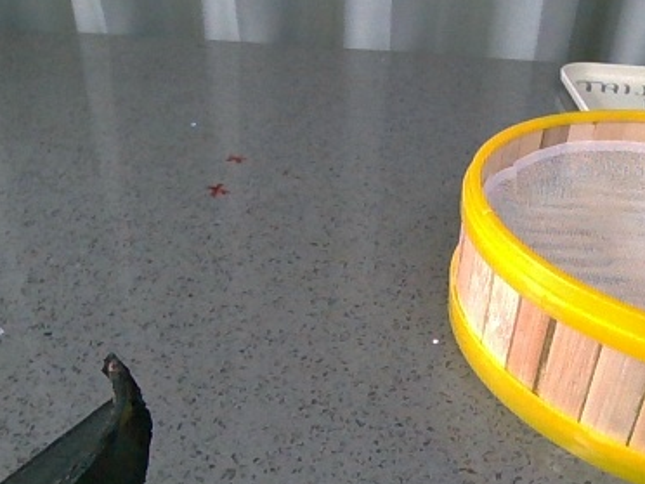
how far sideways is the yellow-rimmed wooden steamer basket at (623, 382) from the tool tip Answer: I'd say 3.0 inches right.
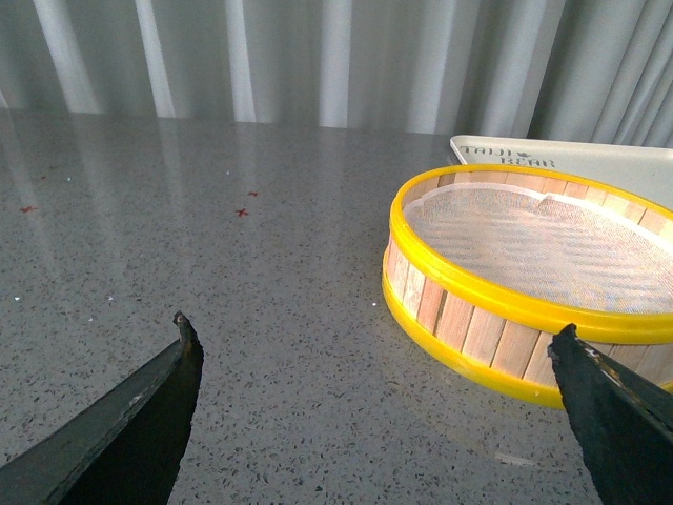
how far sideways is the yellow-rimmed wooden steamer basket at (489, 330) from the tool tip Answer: I'd say 3.0 inches right.
